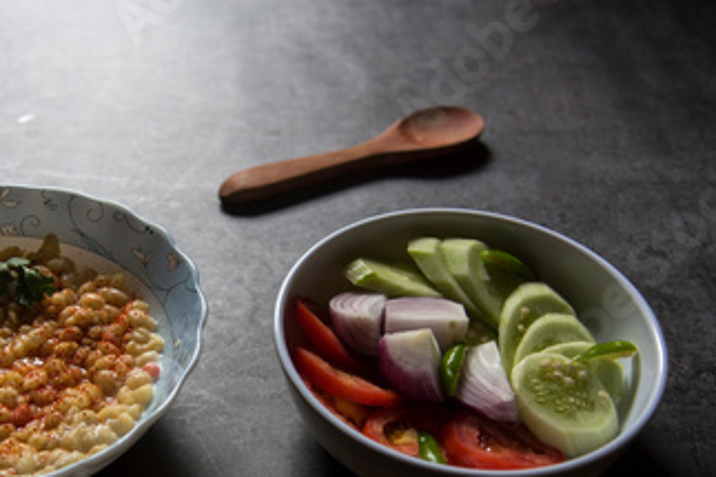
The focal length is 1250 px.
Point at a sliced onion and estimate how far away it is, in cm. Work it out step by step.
Location: (426, 318)
Endpoints: (384, 309), (468, 325)
Size in pixels = √((468 - 384)² + (325 - 309)²) = 86 px
Actual size ≈ 3.3 cm
Distance = focal length × actual size / size in pixels = 1250 × 3.3 / 86 = 48.0 cm
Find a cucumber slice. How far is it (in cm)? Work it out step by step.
Location: (564, 402)
Endpoints: (519, 362), (606, 442)
Size in pixels = √((606 - 519)² + (442 - 362)²) = 118 px
Actual size ≈ 4.3 cm
Distance = focal length × actual size / size in pixels = 1250 × 4.3 / 118 = 45.6 cm
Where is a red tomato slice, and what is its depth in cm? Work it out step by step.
Location: (495, 444)
Endpoints: (442, 435), (564, 458)
Size in pixels = √((564 - 442)² + (458 - 435)²) = 124 px
Actual size ≈ 4.5 cm
Distance = focal length × actual size / size in pixels = 1250 × 4.5 / 124 = 45.4 cm
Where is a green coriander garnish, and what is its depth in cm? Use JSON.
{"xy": [14, 278], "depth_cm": 53.2}
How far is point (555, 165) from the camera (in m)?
0.637
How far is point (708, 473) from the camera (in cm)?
49.1
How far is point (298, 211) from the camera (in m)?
0.616
